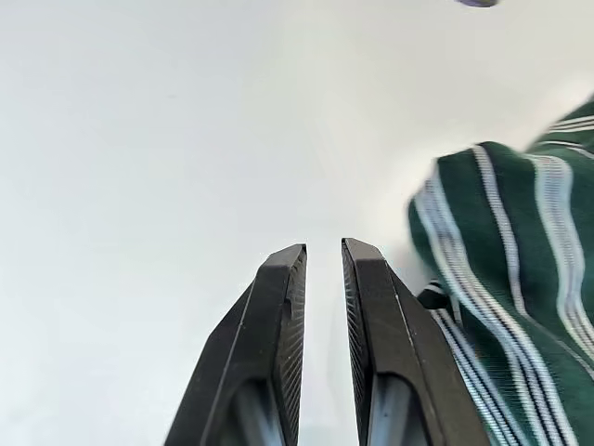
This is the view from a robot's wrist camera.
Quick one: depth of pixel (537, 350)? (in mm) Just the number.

103

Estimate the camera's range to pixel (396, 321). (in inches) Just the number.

2.4

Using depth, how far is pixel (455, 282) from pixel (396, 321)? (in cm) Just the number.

8.1

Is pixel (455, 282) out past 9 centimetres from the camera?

yes

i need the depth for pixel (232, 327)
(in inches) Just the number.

2.4

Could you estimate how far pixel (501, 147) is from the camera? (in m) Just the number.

0.134

